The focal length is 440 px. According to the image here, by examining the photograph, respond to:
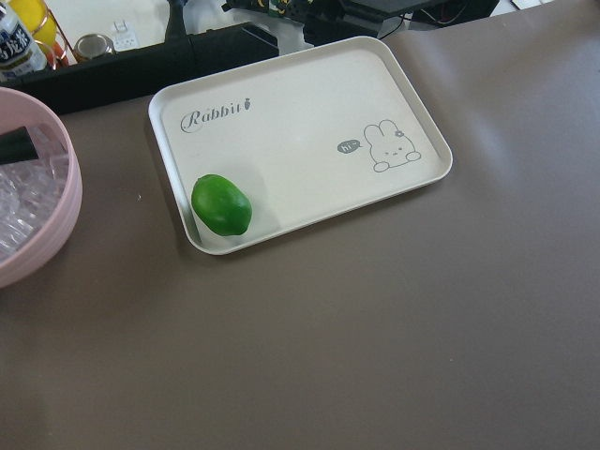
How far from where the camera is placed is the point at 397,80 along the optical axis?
547mm

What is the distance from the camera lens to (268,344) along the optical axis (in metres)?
0.412

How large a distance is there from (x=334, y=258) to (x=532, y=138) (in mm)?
290

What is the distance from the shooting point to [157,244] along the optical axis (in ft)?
1.464

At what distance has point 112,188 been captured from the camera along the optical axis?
0.468m

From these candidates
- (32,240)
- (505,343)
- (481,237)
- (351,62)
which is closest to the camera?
(32,240)

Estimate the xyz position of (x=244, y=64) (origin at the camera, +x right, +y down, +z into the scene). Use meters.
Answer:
(-0.071, -0.206, 0.549)

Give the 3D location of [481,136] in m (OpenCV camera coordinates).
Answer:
(0.216, -0.109, 0.520)

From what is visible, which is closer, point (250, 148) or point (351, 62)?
point (250, 148)

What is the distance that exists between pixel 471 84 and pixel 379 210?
0.727 ft

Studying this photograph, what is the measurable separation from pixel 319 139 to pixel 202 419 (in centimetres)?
31.7

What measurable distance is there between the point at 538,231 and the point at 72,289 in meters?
0.486

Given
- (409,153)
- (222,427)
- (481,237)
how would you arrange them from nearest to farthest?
(222,427) < (481,237) < (409,153)

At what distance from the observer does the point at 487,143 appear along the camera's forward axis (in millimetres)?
516

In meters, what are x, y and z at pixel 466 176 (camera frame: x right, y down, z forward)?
(0.189, -0.058, 0.497)

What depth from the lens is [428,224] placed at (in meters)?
0.471

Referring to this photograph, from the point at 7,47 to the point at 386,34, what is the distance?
466 mm

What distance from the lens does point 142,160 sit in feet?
1.589

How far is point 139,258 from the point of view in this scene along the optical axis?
0.439 m

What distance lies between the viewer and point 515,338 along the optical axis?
1.398 ft

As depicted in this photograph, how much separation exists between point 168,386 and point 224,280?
0.109 metres

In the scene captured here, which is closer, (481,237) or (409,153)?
(481,237)
